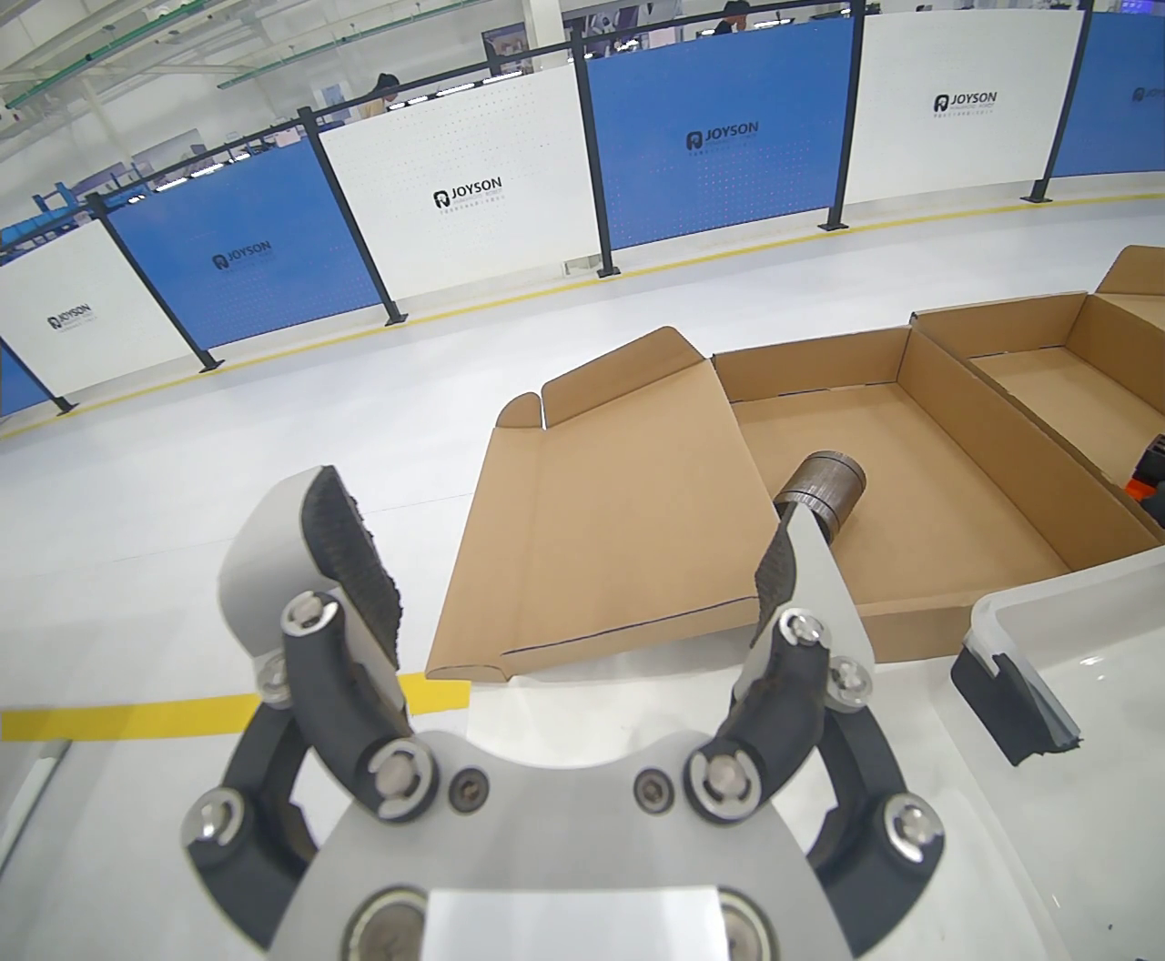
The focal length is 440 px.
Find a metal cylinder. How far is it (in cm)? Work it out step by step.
Position in the image: (821, 481)
Edges: (793, 472), (852, 510)
Size in pixels = √((852 − 793)² + (510 − 472)²) = 70 px
Physical size ≈ 5.0 cm
Depth = focal length × physical size / size in pixels = 440 × 5.0 / 70 = 31.4 cm
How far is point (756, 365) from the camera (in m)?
0.47
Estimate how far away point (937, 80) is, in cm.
192.3
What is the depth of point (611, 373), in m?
0.48
